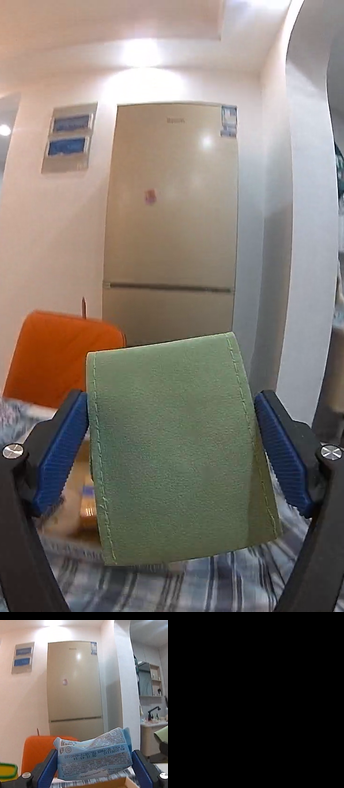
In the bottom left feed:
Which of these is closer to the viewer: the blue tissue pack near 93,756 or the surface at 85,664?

The closer one is the blue tissue pack near 93,756.

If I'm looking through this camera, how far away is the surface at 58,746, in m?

About 0.102 m from the camera.

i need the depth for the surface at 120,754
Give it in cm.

9.5 cm from the camera.

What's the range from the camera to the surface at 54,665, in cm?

I'd estimate 114.4 cm.

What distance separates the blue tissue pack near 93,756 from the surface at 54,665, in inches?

Somewhere around 46.1 in.

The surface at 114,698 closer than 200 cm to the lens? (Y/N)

Y.

